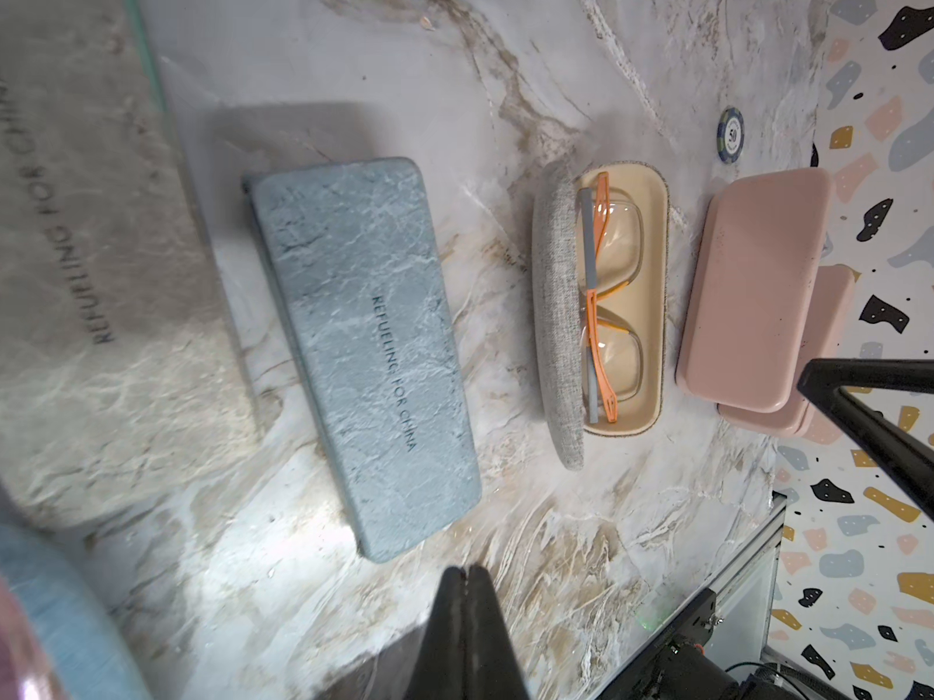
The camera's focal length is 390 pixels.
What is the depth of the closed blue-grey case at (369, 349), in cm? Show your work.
Actual size ≈ 15.5 cm
Opposite edges: (330, 164), (411, 548)
Apparent size = √((411 - 330)² + (548 - 164)²) = 392 px
Depth = focal length · actual size / apparent size = 390 · 15.5 / 392 = 15.4 cm
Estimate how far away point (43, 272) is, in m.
0.107
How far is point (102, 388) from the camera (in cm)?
11.7
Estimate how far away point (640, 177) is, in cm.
22.7
